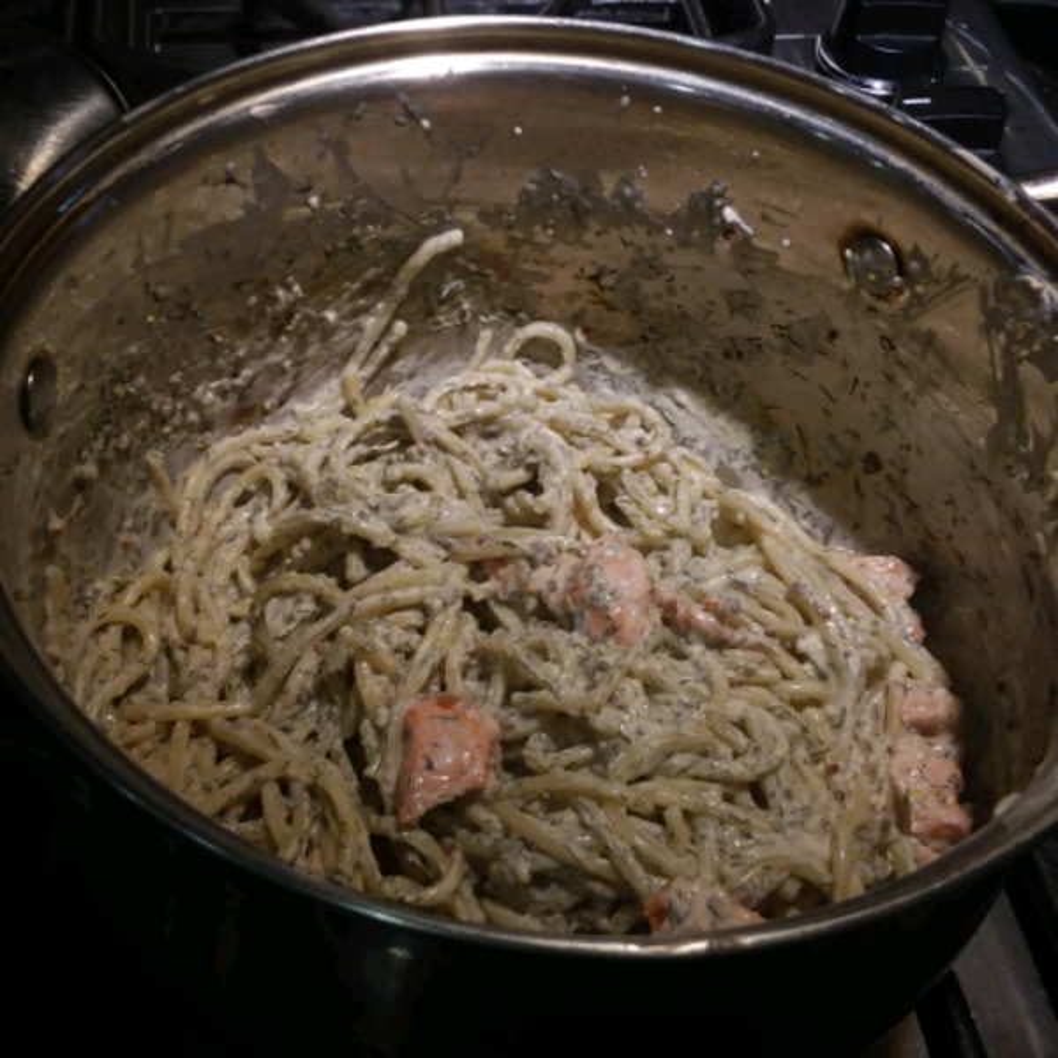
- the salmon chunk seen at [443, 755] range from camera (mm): 368
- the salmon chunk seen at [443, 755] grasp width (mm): 20
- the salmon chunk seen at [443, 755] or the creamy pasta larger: creamy pasta
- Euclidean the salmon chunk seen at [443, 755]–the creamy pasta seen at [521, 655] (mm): 35
